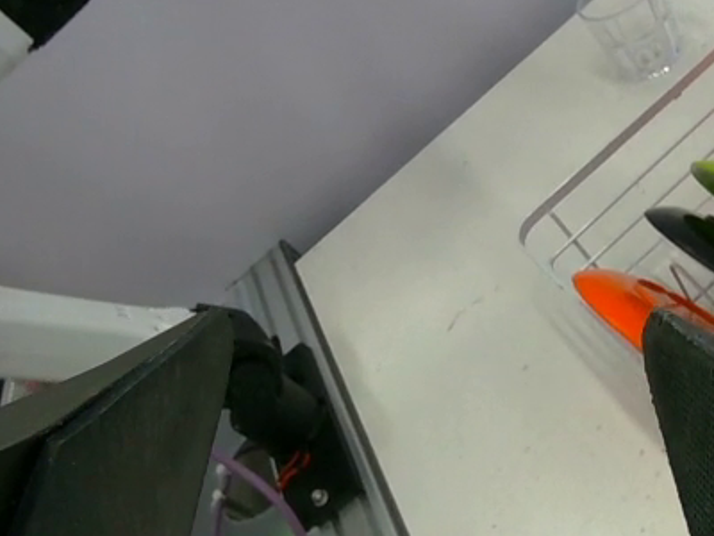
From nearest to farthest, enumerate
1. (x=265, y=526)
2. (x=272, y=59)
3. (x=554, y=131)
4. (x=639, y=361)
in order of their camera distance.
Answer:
(x=639, y=361) → (x=265, y=526) → (x=554, y=131) → (x=272, y=59)

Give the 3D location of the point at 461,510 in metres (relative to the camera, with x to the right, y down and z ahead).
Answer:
(0.078, 0.178, 0.526)

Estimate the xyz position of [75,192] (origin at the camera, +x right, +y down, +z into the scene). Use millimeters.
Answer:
(-307, -85, 805)

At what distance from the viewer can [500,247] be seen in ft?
2.154

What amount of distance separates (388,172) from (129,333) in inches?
17.35

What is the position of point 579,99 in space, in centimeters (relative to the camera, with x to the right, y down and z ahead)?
(23.2, -17.6, 70.4)

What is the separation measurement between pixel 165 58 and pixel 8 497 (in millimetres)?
732

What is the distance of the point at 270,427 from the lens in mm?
622

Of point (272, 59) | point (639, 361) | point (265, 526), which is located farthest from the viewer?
point (272, 59)

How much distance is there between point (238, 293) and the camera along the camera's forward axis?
90.4cm

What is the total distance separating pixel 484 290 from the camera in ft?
2.092

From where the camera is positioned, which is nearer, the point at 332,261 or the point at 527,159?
the point at 527,159

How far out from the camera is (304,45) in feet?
2.562

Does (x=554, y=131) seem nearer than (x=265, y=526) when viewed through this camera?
No

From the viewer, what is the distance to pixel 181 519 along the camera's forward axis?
0.420 ft

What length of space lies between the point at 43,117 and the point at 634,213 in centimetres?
59.5

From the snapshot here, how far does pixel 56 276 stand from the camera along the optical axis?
0.853m

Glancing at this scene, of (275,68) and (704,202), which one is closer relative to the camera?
(704,202)

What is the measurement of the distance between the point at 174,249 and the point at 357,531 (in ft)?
1.440

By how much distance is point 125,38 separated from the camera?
73.0 cm

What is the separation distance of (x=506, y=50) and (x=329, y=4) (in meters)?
0.234

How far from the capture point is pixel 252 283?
2.951ft
